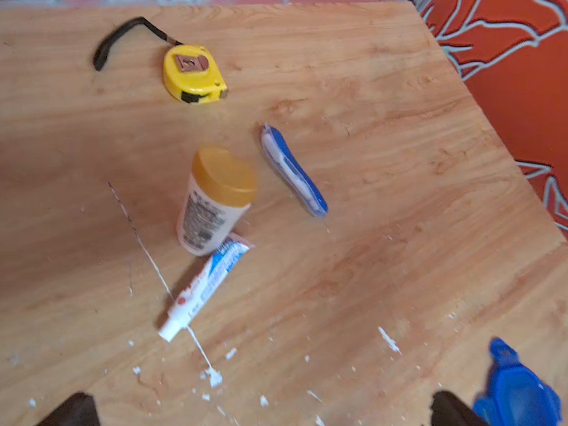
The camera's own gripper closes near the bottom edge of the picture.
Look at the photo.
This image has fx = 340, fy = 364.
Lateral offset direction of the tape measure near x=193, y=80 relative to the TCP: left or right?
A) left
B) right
A

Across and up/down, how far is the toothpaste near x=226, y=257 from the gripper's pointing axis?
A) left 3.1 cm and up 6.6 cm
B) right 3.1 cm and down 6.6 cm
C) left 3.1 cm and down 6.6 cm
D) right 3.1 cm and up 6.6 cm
C

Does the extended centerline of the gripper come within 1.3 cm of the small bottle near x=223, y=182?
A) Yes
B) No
B

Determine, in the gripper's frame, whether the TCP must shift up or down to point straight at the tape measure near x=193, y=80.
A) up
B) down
A

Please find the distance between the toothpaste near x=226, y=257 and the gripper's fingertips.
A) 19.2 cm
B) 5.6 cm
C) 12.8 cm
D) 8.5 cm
A

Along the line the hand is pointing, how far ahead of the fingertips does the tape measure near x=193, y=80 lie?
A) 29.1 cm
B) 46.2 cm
A

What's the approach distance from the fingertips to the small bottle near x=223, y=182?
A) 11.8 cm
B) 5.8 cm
A

